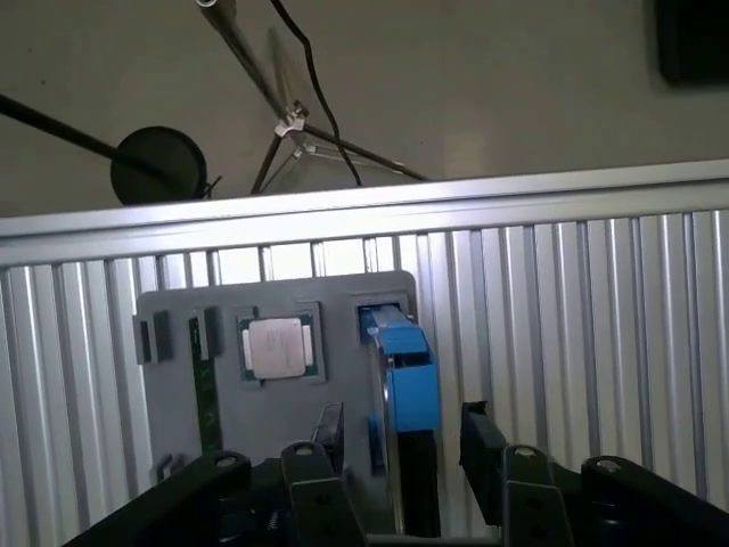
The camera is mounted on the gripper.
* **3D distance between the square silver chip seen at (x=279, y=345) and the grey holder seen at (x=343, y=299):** 57 millimeters.
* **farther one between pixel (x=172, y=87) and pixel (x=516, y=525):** Pixel (x=172, y=87).
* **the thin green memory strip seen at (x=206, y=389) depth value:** 323 millimeters.
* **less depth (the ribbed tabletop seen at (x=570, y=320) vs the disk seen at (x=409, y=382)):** The disk.
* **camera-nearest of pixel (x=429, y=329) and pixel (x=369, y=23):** Pixel (x=429, y=329).
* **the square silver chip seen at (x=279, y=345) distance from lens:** 320 millimeters.
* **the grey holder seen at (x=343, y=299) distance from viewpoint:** 334 millimeters.
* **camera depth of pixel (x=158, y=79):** 1137 millimeters.
